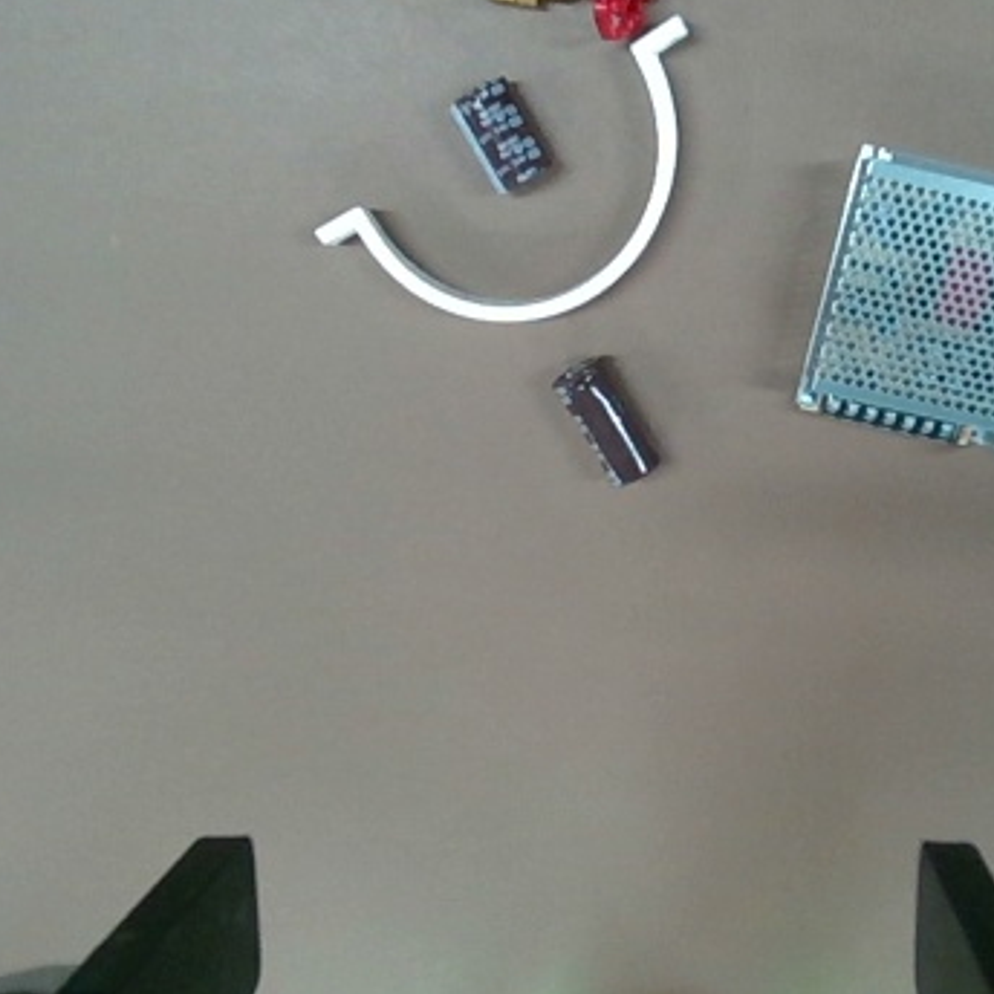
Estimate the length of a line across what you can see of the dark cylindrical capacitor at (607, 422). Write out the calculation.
Physical size ≈ 6.6 cm
Opposite edges: (577, 362), (636, 481)
Size in the image = √((636 − 577)² + (481 − 362)²) = 133 px
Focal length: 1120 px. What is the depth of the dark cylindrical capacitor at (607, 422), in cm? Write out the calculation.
Depth = focal length × physical size ÷ size in the image = 1120 × 6.6 ÷ 133 = 55.6 cm
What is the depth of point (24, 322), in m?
0.573
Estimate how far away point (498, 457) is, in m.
0.585
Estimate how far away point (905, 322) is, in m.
0.520
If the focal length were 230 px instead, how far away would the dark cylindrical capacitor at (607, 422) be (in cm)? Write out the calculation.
Depth = focal length × physical size ÷ size in the image = 230 × 6.6 ÷ 133 = 11.4 cm
